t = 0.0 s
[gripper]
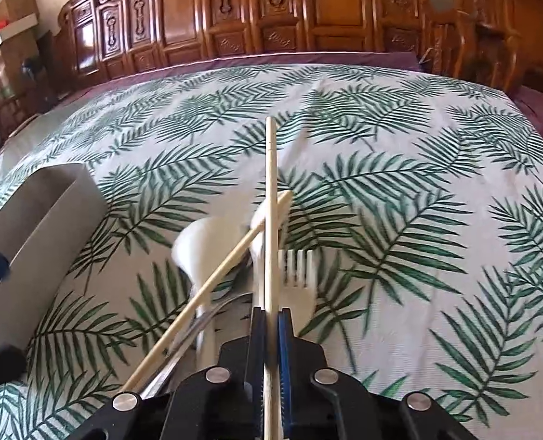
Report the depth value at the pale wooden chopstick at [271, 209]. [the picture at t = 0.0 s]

15.7cm.

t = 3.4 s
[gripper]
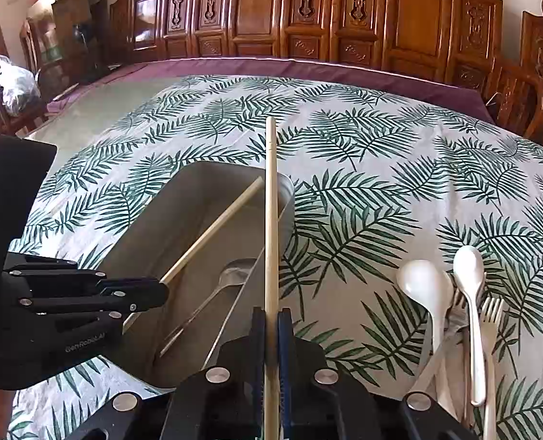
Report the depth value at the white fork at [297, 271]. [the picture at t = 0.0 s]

17.4cm.

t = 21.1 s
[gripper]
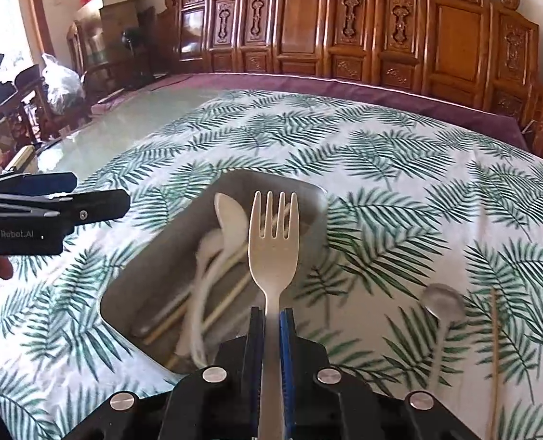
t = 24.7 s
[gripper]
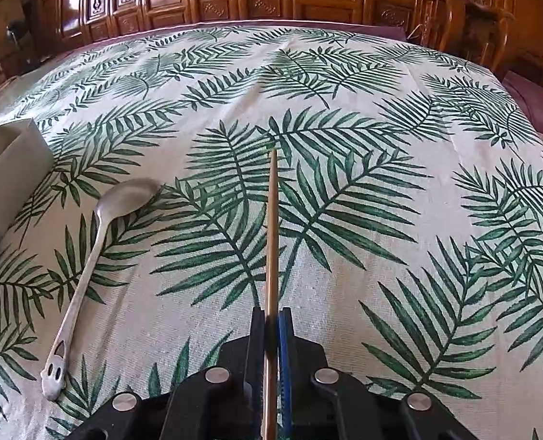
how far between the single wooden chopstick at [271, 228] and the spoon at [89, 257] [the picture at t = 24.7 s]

11.7cm.

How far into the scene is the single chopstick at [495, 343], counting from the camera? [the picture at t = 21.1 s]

18.8cm.

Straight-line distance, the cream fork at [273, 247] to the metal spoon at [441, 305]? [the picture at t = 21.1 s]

18.2cm.

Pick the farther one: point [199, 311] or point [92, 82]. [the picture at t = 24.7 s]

Point [92, 82].

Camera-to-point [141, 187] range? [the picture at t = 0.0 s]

28.6cm.

